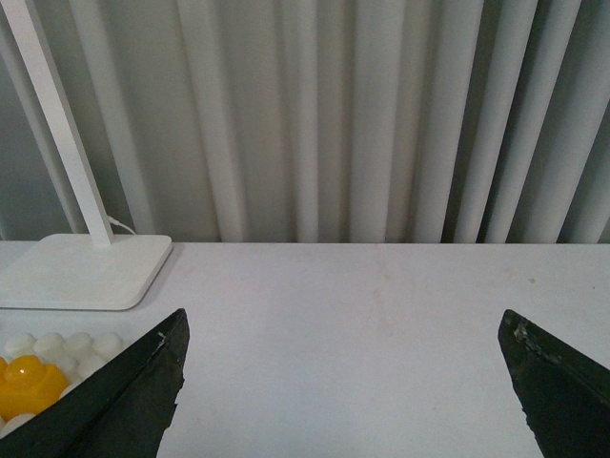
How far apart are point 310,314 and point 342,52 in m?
0.343

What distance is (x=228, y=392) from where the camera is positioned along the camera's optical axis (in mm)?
362

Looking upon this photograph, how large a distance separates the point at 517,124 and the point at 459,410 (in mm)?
388

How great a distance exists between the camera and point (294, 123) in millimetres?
547

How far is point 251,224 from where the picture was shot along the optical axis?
654mm

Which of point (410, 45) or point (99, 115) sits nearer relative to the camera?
point (410, 45)

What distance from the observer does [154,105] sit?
0.555 metres

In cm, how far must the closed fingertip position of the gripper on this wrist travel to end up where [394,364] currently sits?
32.0

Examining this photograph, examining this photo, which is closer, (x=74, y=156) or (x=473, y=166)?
(x=74, y=156)

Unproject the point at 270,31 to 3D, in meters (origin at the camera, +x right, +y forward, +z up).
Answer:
(-0.046, 0.498, 0.267)

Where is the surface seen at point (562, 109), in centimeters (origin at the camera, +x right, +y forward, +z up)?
(34.9, 51.0, 16.9)

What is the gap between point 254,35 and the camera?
1.649 feet

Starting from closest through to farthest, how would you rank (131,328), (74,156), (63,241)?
(131,328) < (74,156) < (63,241)

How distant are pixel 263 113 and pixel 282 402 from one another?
0.393m

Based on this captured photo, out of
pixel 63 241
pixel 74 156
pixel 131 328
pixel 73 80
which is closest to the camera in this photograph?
pixel 131 328

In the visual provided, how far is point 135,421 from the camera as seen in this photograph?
75 millimetres

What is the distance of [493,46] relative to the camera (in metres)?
0.483

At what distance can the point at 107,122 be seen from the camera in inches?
21.45

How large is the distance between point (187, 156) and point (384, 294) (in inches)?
14.46

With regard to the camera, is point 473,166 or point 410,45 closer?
point 410,45

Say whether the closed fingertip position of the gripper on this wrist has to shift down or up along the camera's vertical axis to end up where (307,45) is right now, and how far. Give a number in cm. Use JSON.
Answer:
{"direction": "up", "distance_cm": 26.2}

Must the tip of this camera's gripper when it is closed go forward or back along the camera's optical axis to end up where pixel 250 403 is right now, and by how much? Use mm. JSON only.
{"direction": "forward", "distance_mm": 252}

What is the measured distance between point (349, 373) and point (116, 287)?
0.311m

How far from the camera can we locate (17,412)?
1.035 ft

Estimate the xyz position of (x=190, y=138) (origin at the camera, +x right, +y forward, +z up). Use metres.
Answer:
(-0.177, 0.582, 0.146)

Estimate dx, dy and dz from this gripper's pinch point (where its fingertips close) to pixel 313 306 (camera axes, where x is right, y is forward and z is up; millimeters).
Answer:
(2, 369, -68)

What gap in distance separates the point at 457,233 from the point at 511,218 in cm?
8.3
